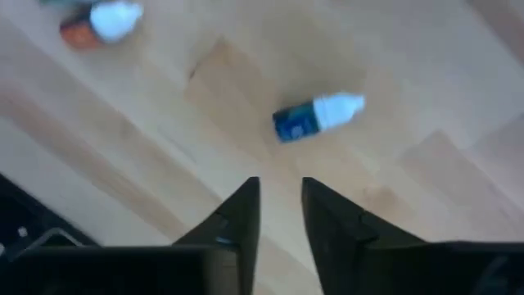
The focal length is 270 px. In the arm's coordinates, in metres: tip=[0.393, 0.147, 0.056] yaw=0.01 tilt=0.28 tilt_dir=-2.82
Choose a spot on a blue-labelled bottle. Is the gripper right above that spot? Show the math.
Blue-labelled bottle: pixel (304, 120)
Where the gripper would land: (304, 135)
Gap right in the picture ~ 0.001 m
Gap up in the picture ~ 0.016 m
Picture right, in the arm's axes = (cos(yaw), sin(yaw)) = (cos(0.01), sin(0.01)) = (1.000, 0.010)
Picture up, in the arm's axes = (-sin(yaw), cos(yaw)) = (-0.010, 1.000)
Move = gap right * picture right + gap up * picture up = 0.001 * (1.000, 0.010) + 0.016 * (-0.010, 1.000) = (0.001, 0.016) m
Goal = tip + move = (0.393, 0.147) + (0.001, 0.016) = (0.394, 0.163) m
Distance to move = sqrt(0.001**2 + 0.016**2) = 0.016 m
Lined up (within 0.02 m)? 0.016 < 0.02, so yes
